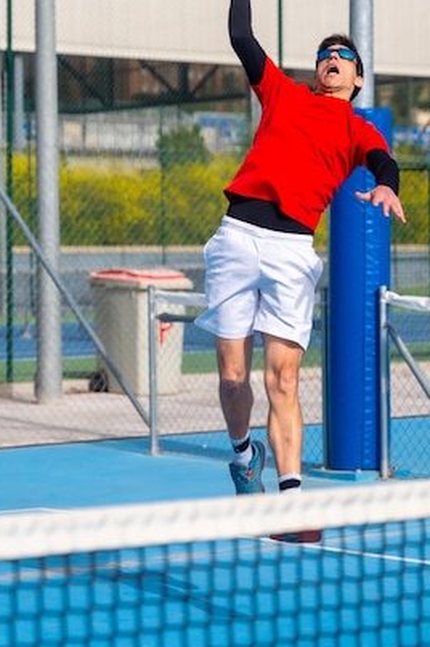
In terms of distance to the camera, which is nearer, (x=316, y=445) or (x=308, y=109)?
(x=308, y=109)

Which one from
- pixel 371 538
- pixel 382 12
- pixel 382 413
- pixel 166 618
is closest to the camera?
pixel 166 618

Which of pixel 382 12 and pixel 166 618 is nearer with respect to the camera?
pixel 166 618

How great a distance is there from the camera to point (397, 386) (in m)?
14.9

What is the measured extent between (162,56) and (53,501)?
17.1 meters

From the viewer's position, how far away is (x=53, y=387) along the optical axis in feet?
43.9

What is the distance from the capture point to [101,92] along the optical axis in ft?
75.3

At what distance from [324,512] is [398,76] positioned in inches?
957

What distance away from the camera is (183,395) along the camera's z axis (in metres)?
14.5

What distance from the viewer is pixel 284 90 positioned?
644cm

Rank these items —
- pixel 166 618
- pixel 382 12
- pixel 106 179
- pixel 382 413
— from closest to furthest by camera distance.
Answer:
pixel 166 618, pixel 382 413, pixel 106 179, pixel 382 12

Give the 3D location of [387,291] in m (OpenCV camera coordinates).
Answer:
(0.91, -0.17, 9.22)

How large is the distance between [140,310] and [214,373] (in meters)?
2.03

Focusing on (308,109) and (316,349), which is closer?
(308,109)

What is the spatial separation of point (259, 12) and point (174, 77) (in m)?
4.10

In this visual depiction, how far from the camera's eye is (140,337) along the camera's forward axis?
14596mm

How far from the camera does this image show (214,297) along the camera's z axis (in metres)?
6.47

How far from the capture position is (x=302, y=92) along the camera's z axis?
649 centimetres

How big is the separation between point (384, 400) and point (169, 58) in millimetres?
16573

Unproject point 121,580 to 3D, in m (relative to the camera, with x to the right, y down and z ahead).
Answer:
(-0.34, 0.94, 6.46)

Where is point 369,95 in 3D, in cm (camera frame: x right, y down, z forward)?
(87, -128, 979)

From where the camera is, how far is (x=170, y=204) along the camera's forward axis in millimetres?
19170

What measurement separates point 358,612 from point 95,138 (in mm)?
13330
